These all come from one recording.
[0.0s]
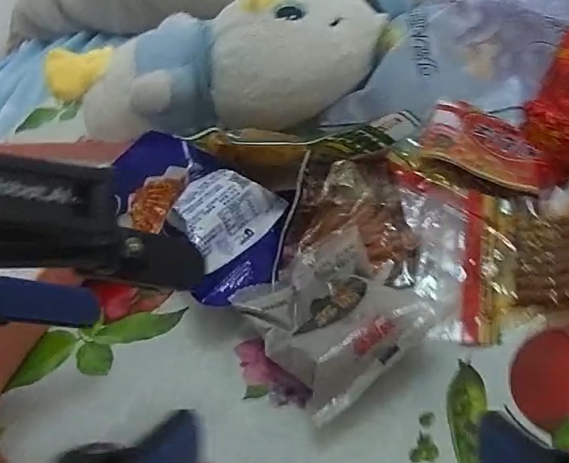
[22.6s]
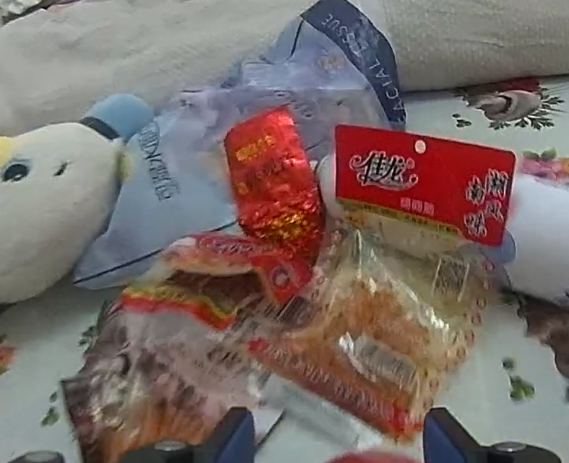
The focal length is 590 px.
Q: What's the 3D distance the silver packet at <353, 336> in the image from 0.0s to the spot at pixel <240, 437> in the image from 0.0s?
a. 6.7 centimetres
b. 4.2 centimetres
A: a
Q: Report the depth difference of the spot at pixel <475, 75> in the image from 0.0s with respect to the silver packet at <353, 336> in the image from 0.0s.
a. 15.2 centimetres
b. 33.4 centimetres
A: a
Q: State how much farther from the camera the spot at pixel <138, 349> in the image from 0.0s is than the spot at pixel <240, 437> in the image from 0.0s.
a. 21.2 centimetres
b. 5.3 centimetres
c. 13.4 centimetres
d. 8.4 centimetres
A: b
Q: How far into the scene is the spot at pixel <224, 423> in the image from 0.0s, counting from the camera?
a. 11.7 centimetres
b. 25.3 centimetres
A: b
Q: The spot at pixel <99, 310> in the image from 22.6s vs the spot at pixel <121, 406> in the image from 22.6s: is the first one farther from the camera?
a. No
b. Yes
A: b
